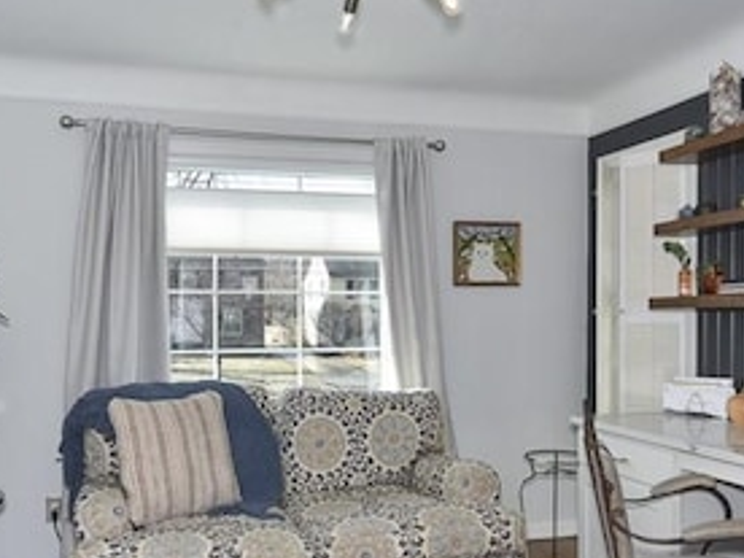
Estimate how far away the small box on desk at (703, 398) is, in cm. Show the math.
Endpoints: (663, 386), (734, 394)
True span ≈ 31.4 cm
Span in pixels = √((734 − 663)² + (394 − 386)²) = 71 px
Focal length ≈ 760 px
Distance from the camera = focal length × true span / span in pixels = 760 × 31.4 / 71 = 336.1 cm
